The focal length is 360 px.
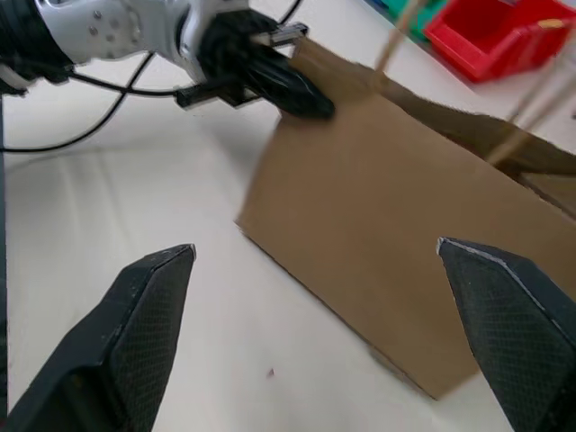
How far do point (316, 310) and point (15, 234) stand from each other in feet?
0.841

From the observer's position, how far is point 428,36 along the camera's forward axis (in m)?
0.533

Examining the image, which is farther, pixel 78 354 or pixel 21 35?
pixel 21 35

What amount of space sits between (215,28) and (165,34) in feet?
0.141

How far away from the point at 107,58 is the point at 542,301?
1.021ft

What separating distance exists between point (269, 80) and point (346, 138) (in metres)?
0.065

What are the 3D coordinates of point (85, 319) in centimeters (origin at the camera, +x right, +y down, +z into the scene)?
(-3.6, 1.9, 6.4)

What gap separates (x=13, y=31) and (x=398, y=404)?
1.215ft

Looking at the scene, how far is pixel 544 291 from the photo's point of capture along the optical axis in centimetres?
6.7

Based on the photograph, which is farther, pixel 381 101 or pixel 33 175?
pixel 33 175

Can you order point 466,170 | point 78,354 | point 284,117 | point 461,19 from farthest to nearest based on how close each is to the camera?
point 461,19 → point 284,117 → point 466,170 → point 78,354

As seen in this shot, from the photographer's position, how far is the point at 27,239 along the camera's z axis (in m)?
0.290

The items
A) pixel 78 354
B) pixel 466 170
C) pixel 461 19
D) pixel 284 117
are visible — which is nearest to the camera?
pixel 78 354

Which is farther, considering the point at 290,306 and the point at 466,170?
the point at 290,306

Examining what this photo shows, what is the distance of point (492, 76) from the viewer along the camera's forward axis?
52.3 centimetres

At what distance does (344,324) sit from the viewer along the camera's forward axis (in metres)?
0.279

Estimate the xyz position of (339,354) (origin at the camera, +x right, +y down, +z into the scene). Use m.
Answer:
(0.042, 0.104, 0.265)

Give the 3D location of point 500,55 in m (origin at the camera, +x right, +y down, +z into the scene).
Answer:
(0.294, -0.217, 0.475)

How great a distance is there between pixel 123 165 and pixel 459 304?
0.328m

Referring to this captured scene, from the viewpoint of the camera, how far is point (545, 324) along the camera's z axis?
0.202ft

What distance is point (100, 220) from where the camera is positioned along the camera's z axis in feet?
1.009

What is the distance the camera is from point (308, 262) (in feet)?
0.911

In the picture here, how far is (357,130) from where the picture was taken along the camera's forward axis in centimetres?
22.1
